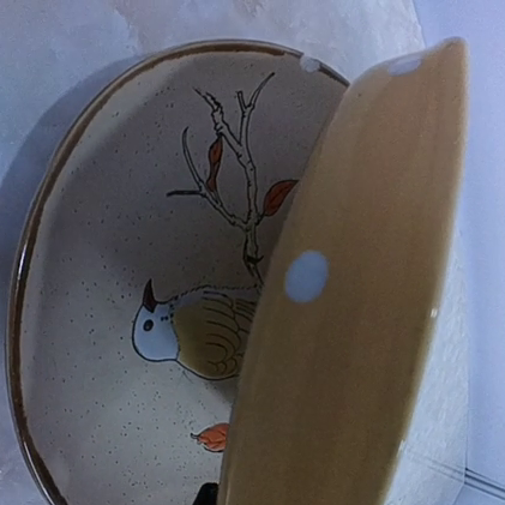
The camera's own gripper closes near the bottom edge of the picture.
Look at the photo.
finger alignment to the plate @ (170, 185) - left 1.0 inches; up 2.4 inches
